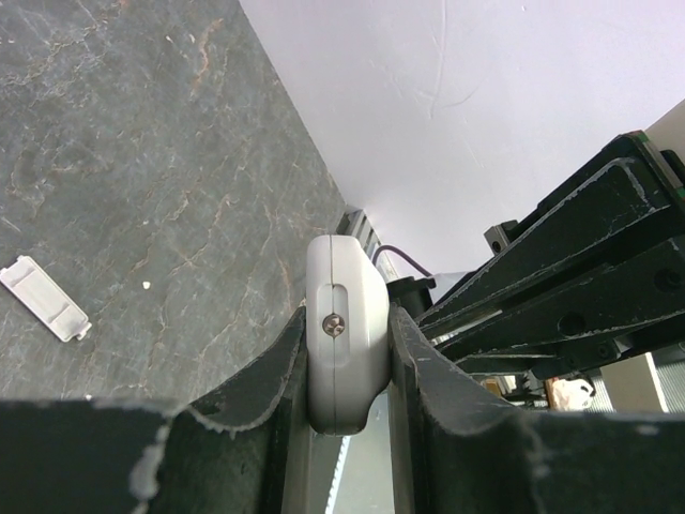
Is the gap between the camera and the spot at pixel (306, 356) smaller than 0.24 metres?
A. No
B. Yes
B
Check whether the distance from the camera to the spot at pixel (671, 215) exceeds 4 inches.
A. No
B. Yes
B
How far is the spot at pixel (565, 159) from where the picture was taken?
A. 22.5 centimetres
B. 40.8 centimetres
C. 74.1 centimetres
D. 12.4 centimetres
C
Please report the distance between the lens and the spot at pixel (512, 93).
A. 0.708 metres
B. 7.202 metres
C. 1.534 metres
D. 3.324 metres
A
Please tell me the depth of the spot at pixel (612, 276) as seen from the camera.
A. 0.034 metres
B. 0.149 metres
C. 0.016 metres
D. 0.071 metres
B
